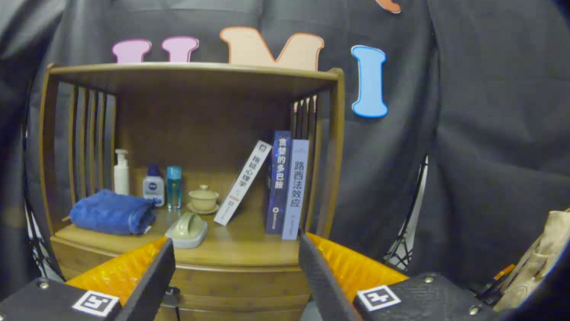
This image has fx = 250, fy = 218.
3D distance between the shelf roof at 194,74 and pixel 333,163 (m) = 0.298
nearer of the folded blue towel at 112,214 and pixel 398,185 = folded blue towel at 112,214
the countertop at 239,246 observed depth (m) = 0.483
the small dark handle at 171,297 vs pixel 26,158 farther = pixel 26,158
lens-to-pale green pot at 186,230 distance (m) = 0.438
